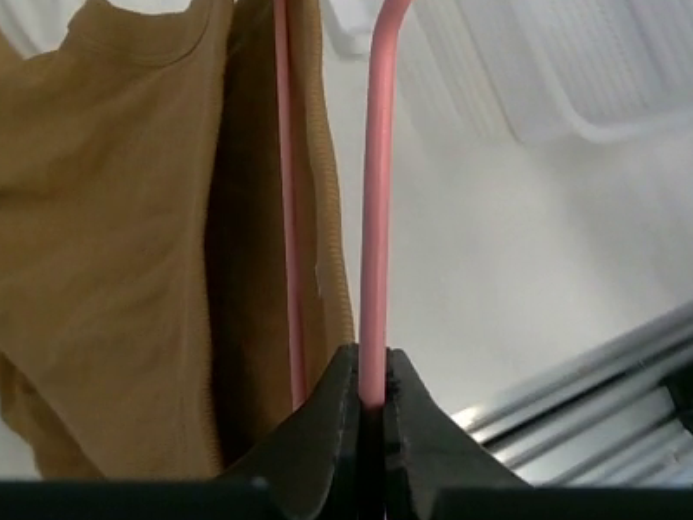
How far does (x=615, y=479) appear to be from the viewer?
1.758ft

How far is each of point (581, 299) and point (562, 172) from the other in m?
0.118

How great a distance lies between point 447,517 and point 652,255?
0.654 meters

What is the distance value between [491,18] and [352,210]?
0.206 m

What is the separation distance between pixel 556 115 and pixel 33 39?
0.380 m

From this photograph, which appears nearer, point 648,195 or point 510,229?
point 510,229

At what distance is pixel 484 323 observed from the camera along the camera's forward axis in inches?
21.28

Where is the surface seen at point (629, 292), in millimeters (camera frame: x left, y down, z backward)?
(-259, 29, -602)

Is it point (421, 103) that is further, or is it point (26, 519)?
point (421, 103)

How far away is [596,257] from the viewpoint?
0.598 metres

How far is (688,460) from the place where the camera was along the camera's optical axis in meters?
0.561

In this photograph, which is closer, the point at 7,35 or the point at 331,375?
the point at 331,375

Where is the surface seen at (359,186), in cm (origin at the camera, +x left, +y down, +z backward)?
(-1.1, -5.7, -52.4)

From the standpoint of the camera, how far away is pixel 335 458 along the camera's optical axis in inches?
3.17

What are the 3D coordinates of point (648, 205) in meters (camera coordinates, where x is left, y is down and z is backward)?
(-0.293, -0.053, -0.637)

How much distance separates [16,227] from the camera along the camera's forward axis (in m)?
0.362

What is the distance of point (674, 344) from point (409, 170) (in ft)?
0.969

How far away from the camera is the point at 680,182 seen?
661mm

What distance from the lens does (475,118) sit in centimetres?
58.7

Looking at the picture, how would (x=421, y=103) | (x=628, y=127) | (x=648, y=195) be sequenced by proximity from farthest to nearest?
(x=648, y=195), (x=421, y=103), (x=628, y=127)

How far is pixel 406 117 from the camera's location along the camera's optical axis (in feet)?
1.842

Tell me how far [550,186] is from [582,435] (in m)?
0.218

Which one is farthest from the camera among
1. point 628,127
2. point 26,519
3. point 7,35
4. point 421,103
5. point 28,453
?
point 421,103
